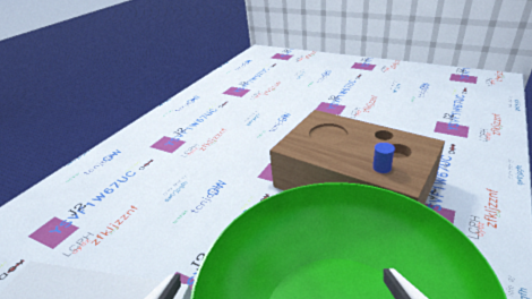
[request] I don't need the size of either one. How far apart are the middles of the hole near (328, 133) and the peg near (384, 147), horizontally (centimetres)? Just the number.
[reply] 9
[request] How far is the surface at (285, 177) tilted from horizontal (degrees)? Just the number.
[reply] 90
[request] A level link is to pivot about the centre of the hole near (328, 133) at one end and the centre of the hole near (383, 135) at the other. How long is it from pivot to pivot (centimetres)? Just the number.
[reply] 7
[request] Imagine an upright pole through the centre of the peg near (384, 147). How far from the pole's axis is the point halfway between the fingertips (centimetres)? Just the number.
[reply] 23
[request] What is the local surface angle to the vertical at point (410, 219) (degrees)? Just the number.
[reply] 17
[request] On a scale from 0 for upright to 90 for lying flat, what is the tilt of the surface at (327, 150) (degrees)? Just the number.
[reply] 86
